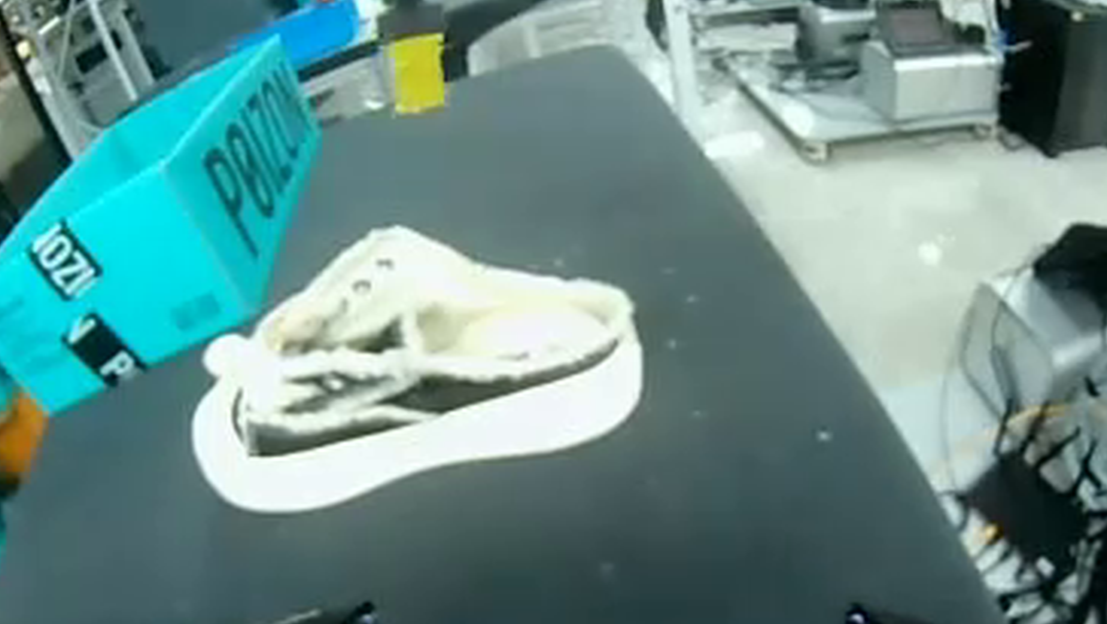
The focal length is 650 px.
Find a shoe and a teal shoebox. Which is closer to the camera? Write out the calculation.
Shoe: pixel (418, 357), depth ≈ 26.3 cm
Teal shoebox: pixel (147, 251), depth ≈ 39.4 cm
Compare the depths: 26.3 < 39.4
Closer to the camera: shoe
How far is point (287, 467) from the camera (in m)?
0.31
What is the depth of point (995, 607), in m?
0.23
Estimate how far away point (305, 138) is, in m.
0.67
